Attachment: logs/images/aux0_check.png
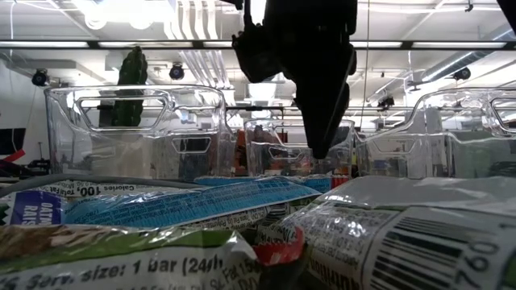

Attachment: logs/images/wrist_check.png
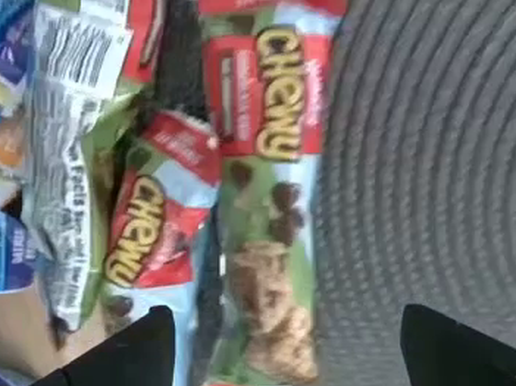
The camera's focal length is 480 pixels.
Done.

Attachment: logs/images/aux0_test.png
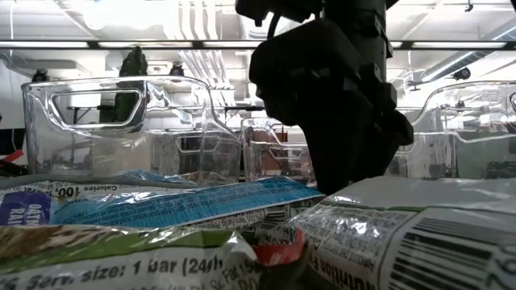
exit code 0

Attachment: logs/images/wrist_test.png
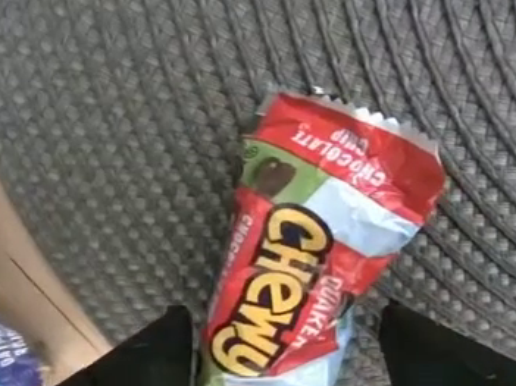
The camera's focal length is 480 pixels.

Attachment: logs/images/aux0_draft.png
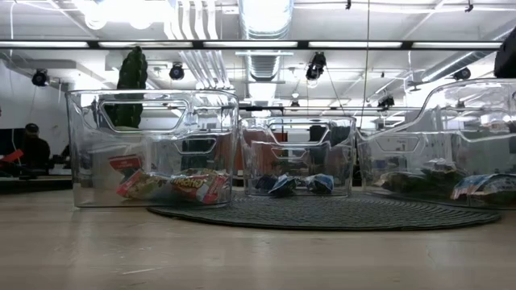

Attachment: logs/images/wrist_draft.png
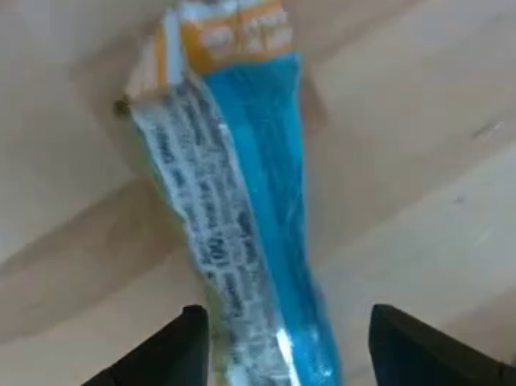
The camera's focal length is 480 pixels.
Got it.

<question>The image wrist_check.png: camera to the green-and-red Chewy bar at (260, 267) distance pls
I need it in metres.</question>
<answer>Approx. 0.136 m</answer>
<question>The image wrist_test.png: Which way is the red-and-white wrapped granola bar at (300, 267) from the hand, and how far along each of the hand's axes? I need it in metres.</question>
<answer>0.003 m left, 0.023 m up, 0.019 m back</answer>
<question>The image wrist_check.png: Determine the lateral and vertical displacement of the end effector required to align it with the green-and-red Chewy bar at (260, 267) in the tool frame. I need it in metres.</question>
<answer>0.009 m left, 0.003 m up</answer>
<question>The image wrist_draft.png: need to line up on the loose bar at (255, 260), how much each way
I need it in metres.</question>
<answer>0.010 m left, 0.017 m up</answer>
